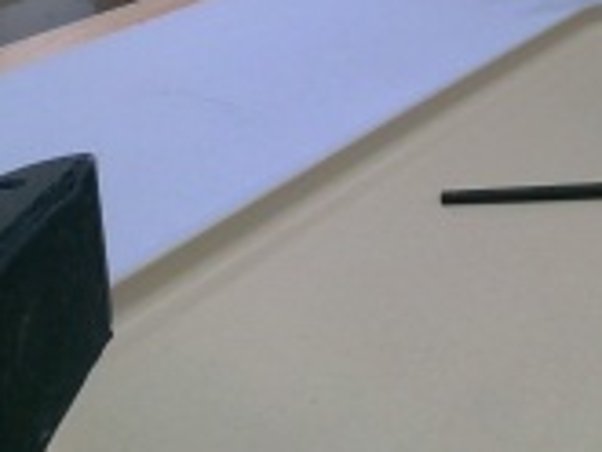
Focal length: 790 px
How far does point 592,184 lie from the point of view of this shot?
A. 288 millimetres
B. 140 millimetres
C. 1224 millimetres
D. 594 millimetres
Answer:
A.
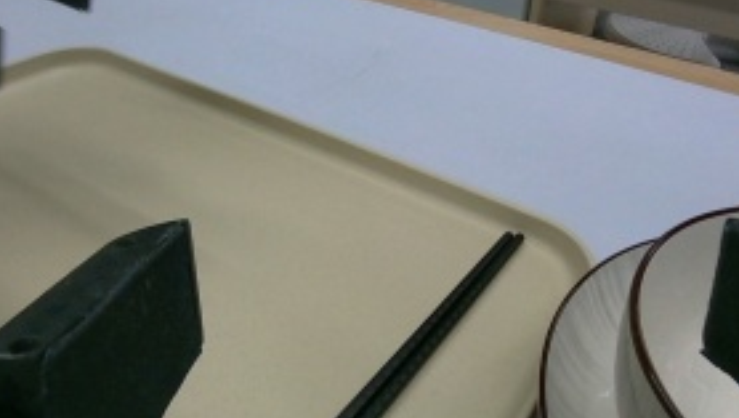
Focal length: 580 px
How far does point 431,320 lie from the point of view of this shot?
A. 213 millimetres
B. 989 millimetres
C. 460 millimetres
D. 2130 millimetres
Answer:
A.
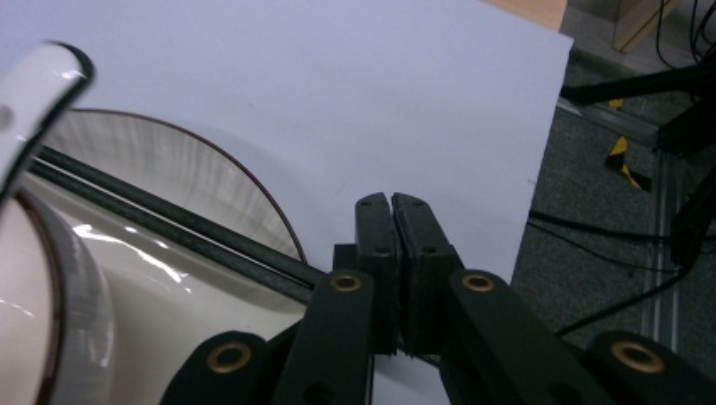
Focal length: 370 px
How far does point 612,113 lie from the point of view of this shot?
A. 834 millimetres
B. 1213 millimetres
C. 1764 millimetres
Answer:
B.
